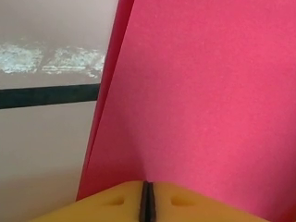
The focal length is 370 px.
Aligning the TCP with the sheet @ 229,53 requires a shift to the right.
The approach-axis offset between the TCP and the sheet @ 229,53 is 3.1 cm.
